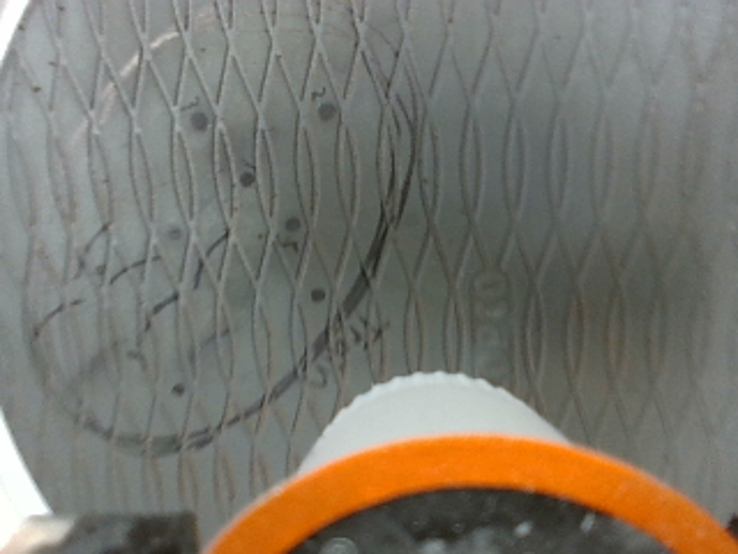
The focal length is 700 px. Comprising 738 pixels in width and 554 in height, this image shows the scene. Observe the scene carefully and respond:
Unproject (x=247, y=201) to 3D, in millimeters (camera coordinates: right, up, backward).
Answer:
(-33, 18, -173)

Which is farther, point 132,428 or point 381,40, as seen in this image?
point 132,428

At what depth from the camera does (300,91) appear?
0.537ft

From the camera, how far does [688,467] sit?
0.601 ft

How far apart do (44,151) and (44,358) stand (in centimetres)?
5.5

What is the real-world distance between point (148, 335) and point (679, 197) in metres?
0.14

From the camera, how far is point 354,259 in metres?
0.17

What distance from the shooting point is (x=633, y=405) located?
0.18m

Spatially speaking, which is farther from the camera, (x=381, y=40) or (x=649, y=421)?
(x=649, y=421)

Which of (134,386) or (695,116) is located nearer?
(695,116)

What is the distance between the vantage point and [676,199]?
6.45 inches

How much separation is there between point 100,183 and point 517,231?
0.336 ft

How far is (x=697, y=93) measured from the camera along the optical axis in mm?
157

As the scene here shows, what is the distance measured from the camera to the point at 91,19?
16.2 cm

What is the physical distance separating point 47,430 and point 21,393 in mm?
12

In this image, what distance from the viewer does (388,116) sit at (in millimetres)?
164

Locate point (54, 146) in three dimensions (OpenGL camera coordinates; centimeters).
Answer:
(-7.9, 3.1, -17.1)

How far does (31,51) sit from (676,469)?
0.19m

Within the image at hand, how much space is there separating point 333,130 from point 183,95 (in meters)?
0.04

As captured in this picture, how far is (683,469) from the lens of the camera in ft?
0.60

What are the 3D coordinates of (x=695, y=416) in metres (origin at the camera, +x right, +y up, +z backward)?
(0.079, -0.036, -0.179)
